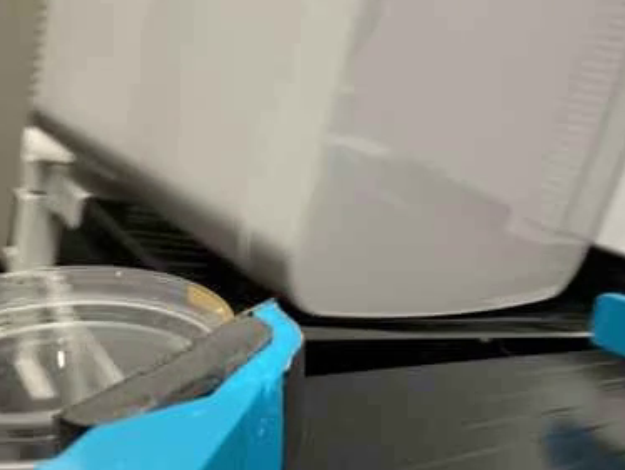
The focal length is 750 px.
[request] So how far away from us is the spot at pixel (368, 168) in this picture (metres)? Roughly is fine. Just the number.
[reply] 0.31
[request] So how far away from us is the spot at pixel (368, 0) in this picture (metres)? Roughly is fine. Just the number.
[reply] 0.28
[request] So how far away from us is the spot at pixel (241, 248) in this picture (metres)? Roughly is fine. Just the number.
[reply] 0.32
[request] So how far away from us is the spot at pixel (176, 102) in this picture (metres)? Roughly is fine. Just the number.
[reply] 0.37
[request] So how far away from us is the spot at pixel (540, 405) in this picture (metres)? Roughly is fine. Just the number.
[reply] 0.27
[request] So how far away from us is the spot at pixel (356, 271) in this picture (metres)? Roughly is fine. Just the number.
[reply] 0.33
